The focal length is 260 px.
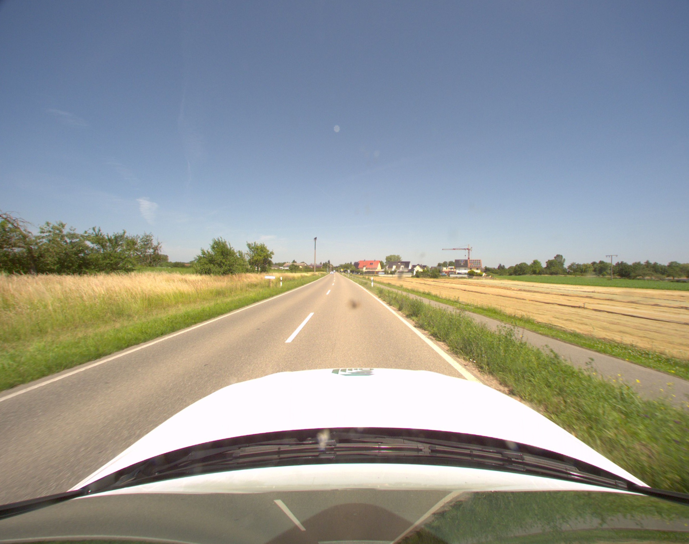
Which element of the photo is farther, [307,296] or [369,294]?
[369,294]

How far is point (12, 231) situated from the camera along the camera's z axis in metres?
15.2

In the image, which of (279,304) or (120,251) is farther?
(120,251)

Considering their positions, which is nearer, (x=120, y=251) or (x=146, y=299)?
(x=146, y=299)

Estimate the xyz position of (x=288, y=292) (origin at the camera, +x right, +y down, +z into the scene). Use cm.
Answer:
(-454, 163, 1908)

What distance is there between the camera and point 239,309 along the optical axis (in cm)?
1079

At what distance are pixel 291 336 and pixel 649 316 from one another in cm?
2169

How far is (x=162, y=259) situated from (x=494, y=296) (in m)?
69.2

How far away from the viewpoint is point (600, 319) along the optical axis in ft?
45.7

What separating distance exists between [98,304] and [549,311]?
22796 millimetres

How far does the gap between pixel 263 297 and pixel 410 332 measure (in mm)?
10406

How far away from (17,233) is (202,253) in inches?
687

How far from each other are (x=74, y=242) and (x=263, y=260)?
2278 centimetres

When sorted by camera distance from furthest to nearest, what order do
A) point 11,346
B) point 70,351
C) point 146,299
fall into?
point 146,299, point 11,346, point 70,351

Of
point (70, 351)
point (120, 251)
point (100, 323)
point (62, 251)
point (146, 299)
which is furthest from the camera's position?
point (120, 251)

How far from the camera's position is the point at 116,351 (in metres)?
5.07

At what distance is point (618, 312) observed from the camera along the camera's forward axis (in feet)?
56.3

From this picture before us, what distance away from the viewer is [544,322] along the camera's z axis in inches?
488

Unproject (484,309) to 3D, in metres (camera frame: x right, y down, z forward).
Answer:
(7.76, 2.20, 14.76)

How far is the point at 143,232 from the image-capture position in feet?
192

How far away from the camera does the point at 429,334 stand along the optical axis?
248 inches

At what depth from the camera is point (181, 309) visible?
424 inches

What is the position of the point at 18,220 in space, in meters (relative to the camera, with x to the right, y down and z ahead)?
(-20.87, -3.12, 16.28)
